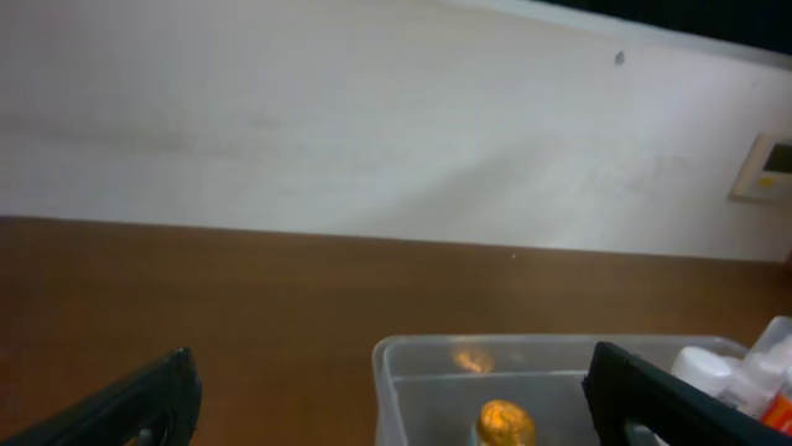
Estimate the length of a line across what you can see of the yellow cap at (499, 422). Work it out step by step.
Real size ≈ 4.0 cm
Edges: (477, 422), (533, 422)
Apparent size = 533 - 477 = 56 px
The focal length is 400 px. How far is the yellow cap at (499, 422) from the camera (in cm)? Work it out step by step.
Depth = focal length · real size / apparent size = 400 · 4.0 / 56 = 28.6 cm
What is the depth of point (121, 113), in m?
0.52
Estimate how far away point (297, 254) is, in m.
0.57
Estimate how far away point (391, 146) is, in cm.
61.0
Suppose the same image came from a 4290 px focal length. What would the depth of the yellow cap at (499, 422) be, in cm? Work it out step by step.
Depth = focal length · real size / apparent size = 4290 · 4.0 / 56 = 306.4 cm
